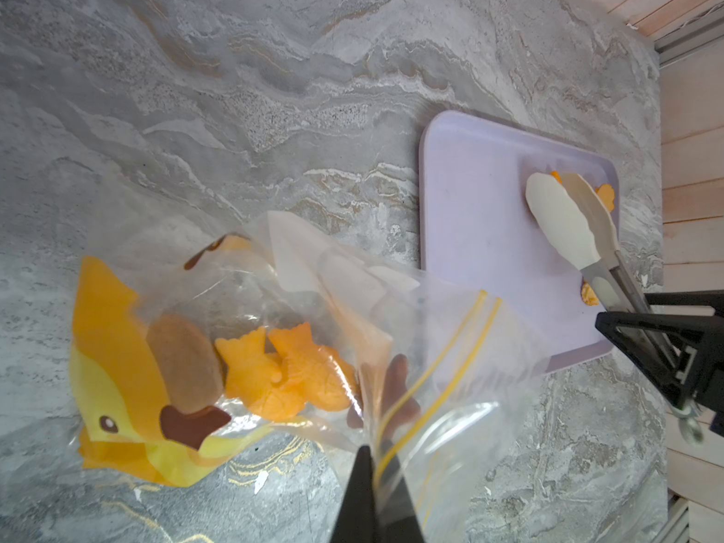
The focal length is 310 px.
Q1. Estimate depth: the surface at (x=670, y=364).
a) 43 centimetres
b) 22 centimetres
A1. b

Q2. Say the depth of the surface at (x=207, y=459).
a) 7 centimetres
b) 16 centimetres
c) 34 centimetres
A2. b

Q3. What's the as-the-crow-flies distance from the surface at (x=285, y=27) to the surface at (x=286, y=437)?
a) 17 centimetres
b) 24 centimetres
A3. b

Q4. Measure the straight-line distance from the surface at (x=207, y=459) to the surface at (x=670, y=364).
a) 104 centimetres
b) 58 centimetres
c) 32 centimetres
A4. c

Q5. Need to know if the surface at (x=285, y=27) is further from the camera than the surface at (x=532, y=256).
a) No
b) Yes
A5. a

Q6. please estimate depth for the surface at (x=275, y=181)
a) 19 centimetres
b) 32 centimetres
c) 12 centimetres
d) 7 centimetres
A6. a

